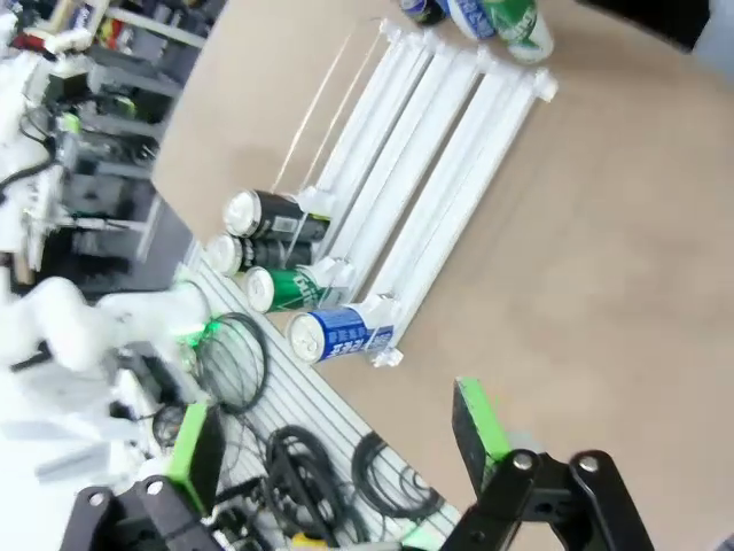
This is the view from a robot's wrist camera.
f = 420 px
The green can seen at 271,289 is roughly 1.7 in across.
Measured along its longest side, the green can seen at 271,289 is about 3.8 in.
